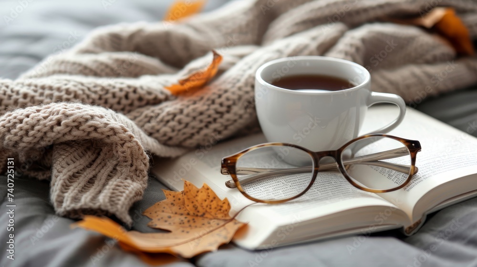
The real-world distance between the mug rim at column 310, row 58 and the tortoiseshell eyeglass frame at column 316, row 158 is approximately 0.090 m.
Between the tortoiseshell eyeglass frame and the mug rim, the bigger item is the tortoiseshell eyeglass frame.
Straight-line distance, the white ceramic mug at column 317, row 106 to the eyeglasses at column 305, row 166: 0.058 m.
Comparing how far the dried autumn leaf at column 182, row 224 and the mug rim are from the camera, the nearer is the dried autumn leaf.
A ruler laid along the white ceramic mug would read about 0.110 m.
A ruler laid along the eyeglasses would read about 0.143 m.
